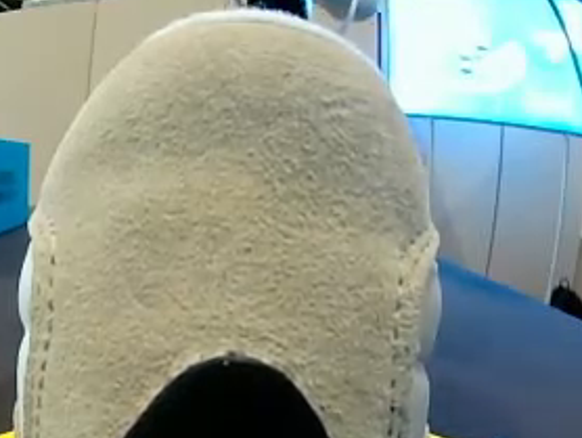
What distance separates pixel [564, 47] from the camera? -> approx. 1.61 metres
Between pixel [566, 399] and pixel [107, 1], what's closest to the camera? -> pixel [566, 399]
Could you tell me how far apart pixel [562, 418] and pixel [564, 47] really are? -> approx. 2.01 metres
How far is pixel [451, 298] from where the picture was taken? -> approx. 0.41 metres
